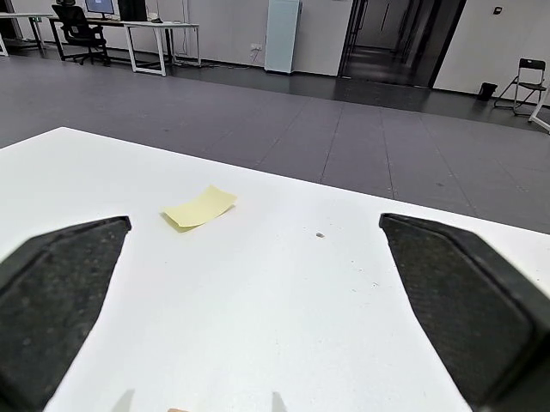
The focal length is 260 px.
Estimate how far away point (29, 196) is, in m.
0.368
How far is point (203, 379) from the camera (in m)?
0.196
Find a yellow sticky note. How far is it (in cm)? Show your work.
Pixel: (204, 208)
Edges: (174, 221), (230, 193)
Size in pixels = √((230 - 174)² + (221 - 193)²) = 63 px
True size ≈ 9.6 cm
Distance = focal length · true size / size in pixels = 260 · 9.6 / 63 = 39.6 cm
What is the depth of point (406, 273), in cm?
8.4
